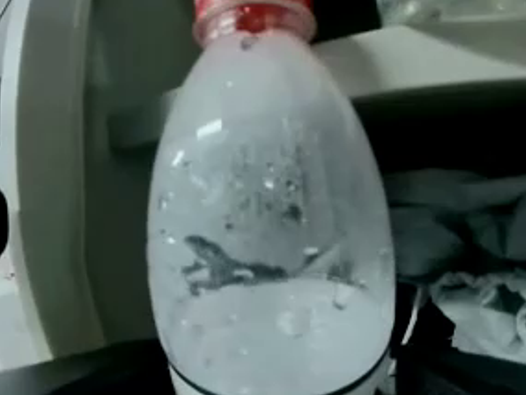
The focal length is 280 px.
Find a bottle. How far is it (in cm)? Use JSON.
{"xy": [270, 231], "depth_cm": 4.8}
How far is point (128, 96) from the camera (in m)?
0.13
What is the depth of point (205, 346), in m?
0.05
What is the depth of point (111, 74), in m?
0.13
